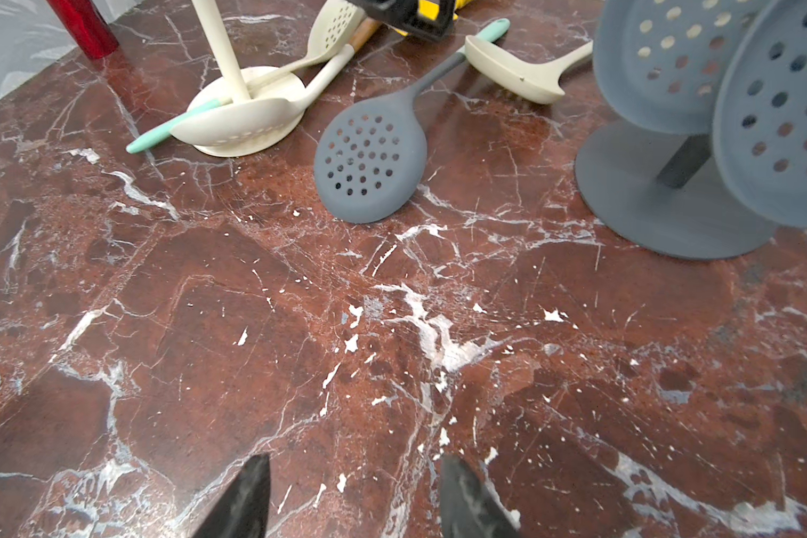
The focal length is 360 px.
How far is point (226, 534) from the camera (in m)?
0.067
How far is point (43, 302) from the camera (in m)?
0.311
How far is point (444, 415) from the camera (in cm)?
23.0
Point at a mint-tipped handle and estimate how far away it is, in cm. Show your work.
Position in the image: (159, 133)
Opposite edges: (126, 151), (219, 101)
Span in the image = sqrt((219 - 126)^2 + (151 - 101)^2) = 106 px
True span ≈ 10.9 cm
Depth = focal length * true span / span in the image = 360 * 10.9 / 106 = 37.0 cm
